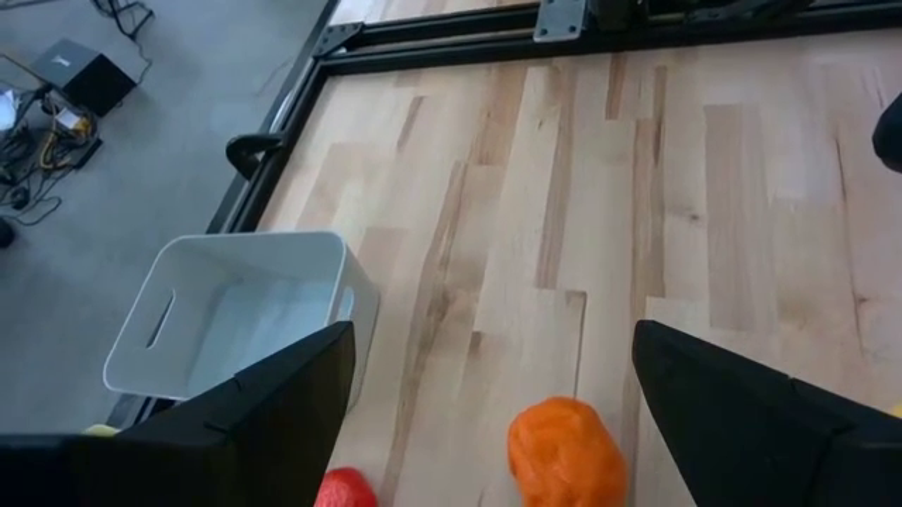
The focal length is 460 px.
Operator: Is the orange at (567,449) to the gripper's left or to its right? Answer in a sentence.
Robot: For alignment with the orange at (567,449), the direction of travel is right.
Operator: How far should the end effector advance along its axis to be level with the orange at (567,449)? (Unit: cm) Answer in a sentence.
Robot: Measured along the approach axis, the fingertips are short of the orange at (567,449) by 11 cm.
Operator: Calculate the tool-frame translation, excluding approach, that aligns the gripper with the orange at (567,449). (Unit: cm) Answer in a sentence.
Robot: It's 5 cm to the right and 14 cm down in the gripper's frame.
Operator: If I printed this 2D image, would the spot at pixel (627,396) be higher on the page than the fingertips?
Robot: No.
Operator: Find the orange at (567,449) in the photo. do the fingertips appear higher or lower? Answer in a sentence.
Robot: In the photo, the fingertips appear higher than the orange at (567,449).
